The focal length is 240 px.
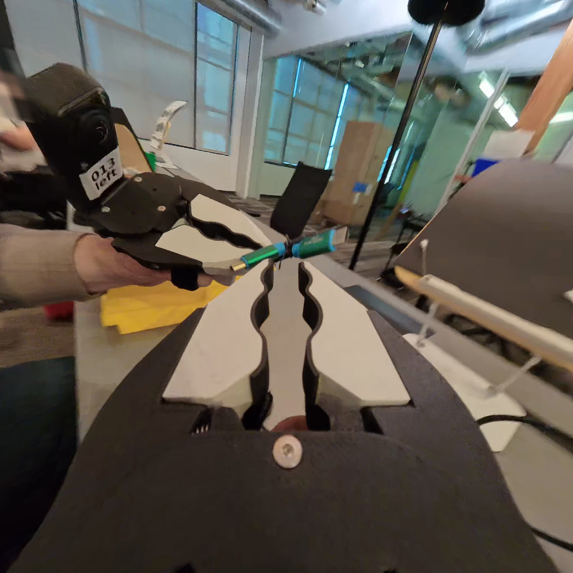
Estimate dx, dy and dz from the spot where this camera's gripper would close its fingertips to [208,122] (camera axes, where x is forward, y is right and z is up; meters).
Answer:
(4.431, -1.494, 3.107)

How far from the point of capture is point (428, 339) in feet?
1.87

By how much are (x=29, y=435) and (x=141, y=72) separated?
529.6 centimetres

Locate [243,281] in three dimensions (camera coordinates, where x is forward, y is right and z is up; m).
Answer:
(0.112, -0.020, 0.002)

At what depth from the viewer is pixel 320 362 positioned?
0.07 metres

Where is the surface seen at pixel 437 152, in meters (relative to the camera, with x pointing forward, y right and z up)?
(4.054, 2.544, 2.252)

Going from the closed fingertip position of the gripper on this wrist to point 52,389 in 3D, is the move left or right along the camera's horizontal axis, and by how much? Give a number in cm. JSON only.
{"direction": "left", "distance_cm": 30.9}

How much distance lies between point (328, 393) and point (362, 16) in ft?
14.16

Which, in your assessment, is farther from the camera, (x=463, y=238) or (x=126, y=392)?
(x=463, y=238)

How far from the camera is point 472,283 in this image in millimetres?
379

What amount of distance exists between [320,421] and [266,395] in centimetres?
8.1

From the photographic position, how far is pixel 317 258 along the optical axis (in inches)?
34.98

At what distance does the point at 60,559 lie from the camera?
3.7cm

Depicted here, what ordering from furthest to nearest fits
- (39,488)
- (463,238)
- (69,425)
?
(463,238) > (69,425) > (39,488)

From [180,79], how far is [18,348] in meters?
4.82

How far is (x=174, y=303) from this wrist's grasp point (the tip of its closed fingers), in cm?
32.8

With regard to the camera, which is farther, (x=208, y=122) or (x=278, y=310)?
(x=208, y=122)

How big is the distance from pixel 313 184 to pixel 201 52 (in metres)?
4.60

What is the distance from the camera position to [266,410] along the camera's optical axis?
12.82 inches

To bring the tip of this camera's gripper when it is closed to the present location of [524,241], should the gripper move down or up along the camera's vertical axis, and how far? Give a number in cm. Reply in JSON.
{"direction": "up", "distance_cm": 5.7}

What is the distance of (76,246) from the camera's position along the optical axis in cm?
25.2

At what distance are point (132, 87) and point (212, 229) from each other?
5.24 meters

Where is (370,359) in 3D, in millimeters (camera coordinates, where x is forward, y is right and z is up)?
(75, 26, -23)

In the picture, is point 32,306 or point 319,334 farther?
point 32,306

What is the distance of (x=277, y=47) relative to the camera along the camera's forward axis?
3.97 meters

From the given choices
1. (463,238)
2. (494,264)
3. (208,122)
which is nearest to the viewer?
(494,264)

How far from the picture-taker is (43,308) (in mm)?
1327
